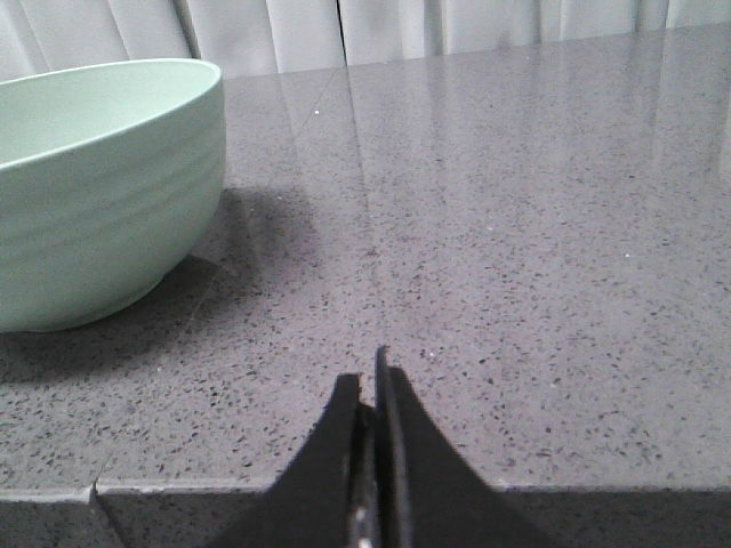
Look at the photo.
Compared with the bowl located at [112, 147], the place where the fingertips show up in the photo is lower.
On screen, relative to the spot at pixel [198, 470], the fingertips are higher.
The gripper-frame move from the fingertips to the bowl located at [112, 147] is 94 mm left, 37 mm up and 108 mm forward.
